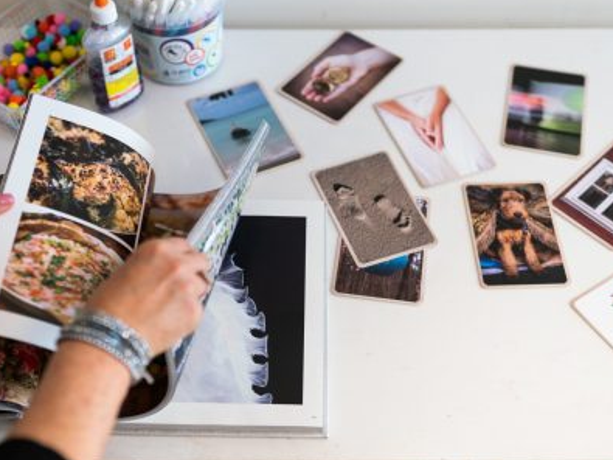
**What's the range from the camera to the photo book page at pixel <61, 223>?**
Approximately 953 millimetres.

